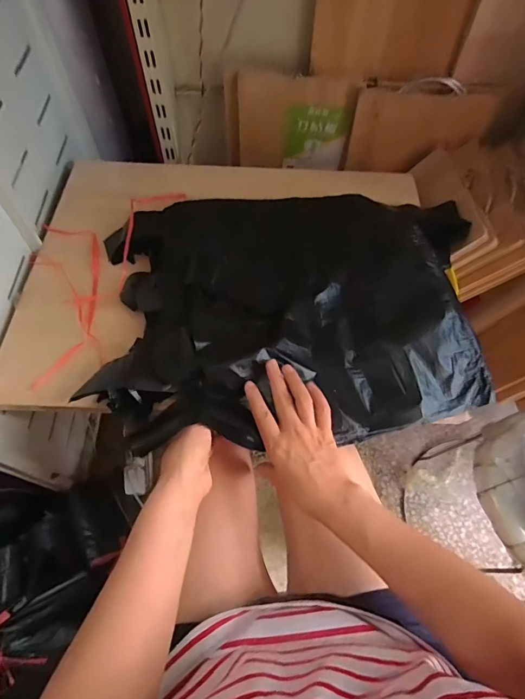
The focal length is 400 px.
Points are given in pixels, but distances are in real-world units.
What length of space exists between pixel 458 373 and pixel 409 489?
48.6 cm

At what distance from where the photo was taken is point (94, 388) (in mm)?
504

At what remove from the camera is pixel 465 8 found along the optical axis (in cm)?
68.9

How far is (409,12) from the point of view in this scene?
702 mm

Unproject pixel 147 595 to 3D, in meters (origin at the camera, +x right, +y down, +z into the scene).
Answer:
(-0.092, 0.197, 0.318)

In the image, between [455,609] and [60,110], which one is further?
[60,110]

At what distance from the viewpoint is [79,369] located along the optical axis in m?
0.56

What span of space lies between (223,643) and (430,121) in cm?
91.6

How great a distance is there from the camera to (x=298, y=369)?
20.14 inches

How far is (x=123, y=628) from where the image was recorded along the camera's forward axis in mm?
299

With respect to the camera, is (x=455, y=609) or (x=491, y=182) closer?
(x=455, y=609)

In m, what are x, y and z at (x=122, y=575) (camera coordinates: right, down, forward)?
(-0.113, 0.183, 0.322)

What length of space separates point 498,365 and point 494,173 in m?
0.41

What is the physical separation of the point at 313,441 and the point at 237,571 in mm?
174

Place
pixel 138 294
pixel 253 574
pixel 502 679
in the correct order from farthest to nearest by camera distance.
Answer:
1. pixel 138 294
2. pixel 253 574
3. pixel 502 679

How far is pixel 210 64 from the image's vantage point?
78.2cm

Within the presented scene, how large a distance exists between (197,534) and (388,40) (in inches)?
34.81

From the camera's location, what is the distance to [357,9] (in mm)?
694

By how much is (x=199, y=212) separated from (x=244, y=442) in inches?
15.78

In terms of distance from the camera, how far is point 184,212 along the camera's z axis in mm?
665

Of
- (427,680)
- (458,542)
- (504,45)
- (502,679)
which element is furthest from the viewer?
(458,542)

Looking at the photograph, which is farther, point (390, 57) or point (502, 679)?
point (390, 57)

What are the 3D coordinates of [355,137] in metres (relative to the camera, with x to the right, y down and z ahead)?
(0.195, -0.445, 0.834)
